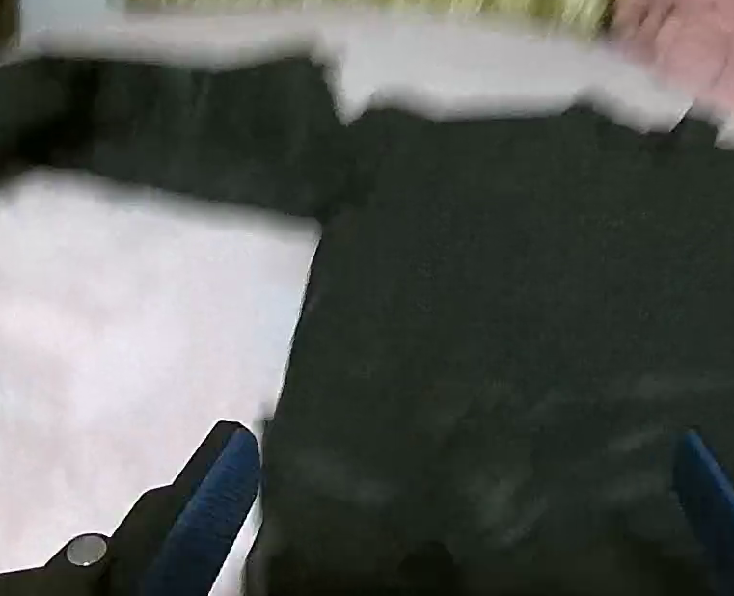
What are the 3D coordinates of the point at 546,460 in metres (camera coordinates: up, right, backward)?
(-0.057, 0.061, -0.195)

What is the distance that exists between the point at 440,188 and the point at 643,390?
21.0 cm

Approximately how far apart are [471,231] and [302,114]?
0.165 meters

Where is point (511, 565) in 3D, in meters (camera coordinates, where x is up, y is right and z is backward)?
(-0.078, 0.039, -0.155)

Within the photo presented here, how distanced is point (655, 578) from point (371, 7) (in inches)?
50.26

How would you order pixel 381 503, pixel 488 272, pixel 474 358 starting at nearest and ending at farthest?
pixel 381 503
pixel 474 358
pixel 488 272

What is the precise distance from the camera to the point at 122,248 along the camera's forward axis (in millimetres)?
328

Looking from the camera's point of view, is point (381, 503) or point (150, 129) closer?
point (381, 503)

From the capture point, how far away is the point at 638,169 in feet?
1.474

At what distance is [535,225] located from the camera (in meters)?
0.356

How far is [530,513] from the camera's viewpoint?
0.569 ft

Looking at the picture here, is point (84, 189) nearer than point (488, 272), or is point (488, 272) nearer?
point (488, 272)

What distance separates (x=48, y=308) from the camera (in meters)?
0.274

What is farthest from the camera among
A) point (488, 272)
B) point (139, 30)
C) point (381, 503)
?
point (139, 30)

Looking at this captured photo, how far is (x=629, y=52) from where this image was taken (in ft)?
3.581

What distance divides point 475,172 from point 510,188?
34 millimetres

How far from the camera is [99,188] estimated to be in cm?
39.0

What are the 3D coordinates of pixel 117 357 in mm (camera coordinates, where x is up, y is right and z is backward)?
(-27, -113, -250)

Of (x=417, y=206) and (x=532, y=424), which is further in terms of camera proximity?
(x=417, y=206)

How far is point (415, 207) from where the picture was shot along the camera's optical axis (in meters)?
0.366

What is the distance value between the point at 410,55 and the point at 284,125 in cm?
49.1

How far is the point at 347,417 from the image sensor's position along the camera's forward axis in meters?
0.207

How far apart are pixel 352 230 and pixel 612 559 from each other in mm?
229
